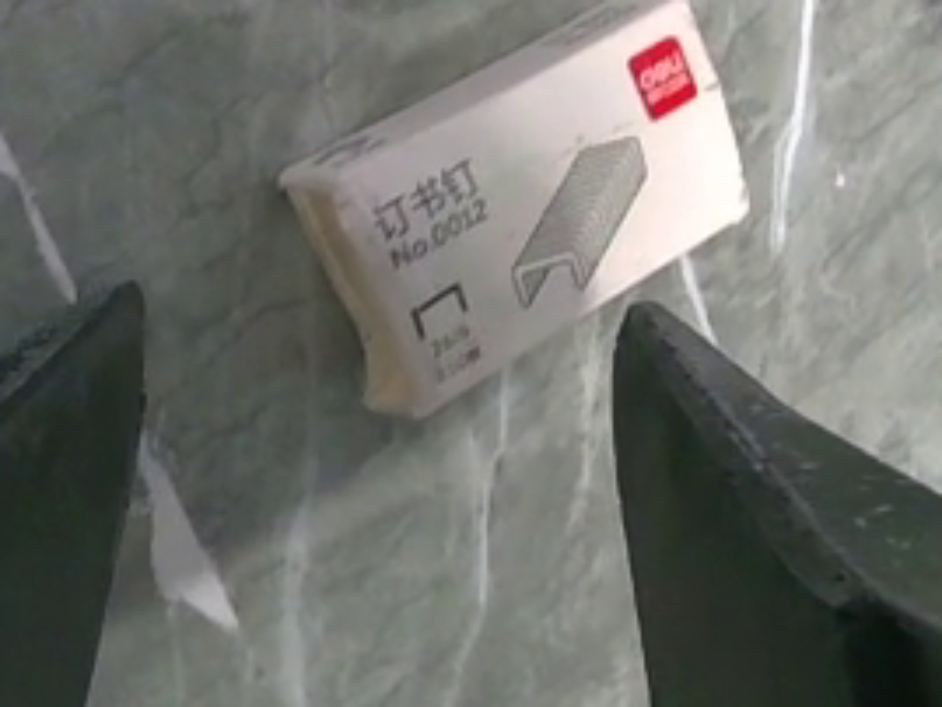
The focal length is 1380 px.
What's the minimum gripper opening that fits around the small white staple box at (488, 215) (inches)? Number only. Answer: 1.2
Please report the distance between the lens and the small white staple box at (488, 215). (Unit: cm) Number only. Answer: 15.5
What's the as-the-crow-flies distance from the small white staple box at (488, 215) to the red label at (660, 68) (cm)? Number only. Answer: 2.9
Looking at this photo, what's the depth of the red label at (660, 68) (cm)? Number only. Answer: 16.6
